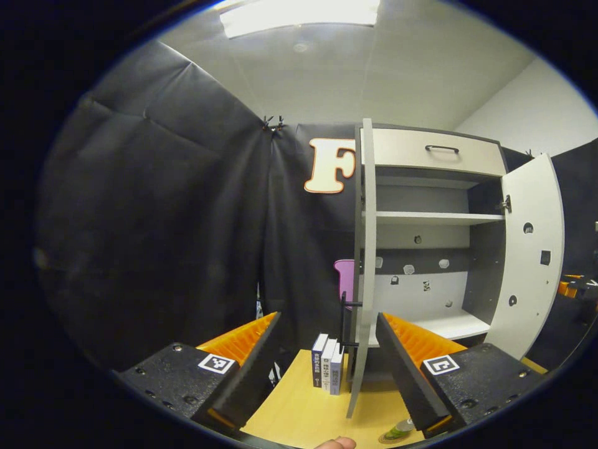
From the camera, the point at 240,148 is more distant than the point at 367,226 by 17.8 inches.
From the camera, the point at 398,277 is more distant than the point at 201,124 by 7.1 inches.
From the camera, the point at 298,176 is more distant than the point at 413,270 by 9.2 inches.
